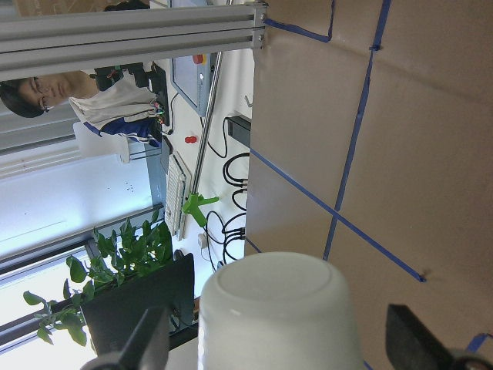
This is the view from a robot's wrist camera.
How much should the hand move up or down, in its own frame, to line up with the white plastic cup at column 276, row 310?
2.2 centimeters up
